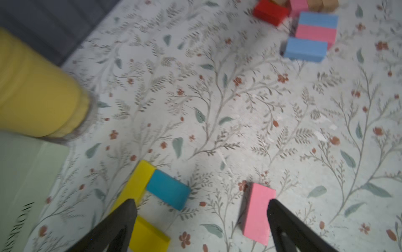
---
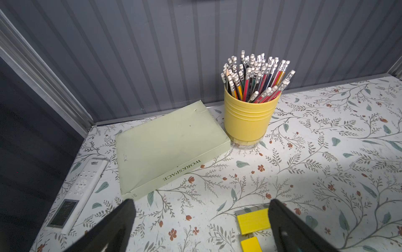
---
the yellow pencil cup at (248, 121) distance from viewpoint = 296 mm
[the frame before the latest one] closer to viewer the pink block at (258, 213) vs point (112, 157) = The pink block at (258, 213)
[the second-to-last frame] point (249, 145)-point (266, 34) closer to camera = Point (249, 145)
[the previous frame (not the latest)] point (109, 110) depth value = 278 mm
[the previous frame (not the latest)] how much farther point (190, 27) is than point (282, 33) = 43 mm
